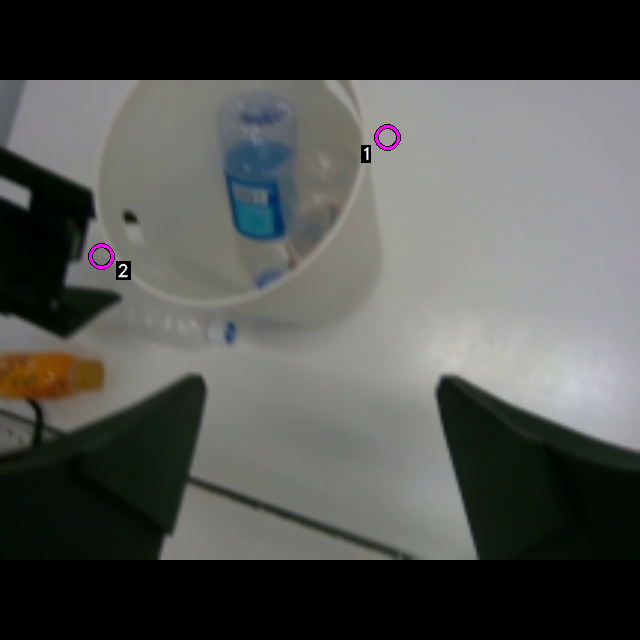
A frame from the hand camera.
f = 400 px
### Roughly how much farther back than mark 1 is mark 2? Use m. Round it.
0.08 m

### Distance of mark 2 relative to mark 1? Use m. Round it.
0.43 m

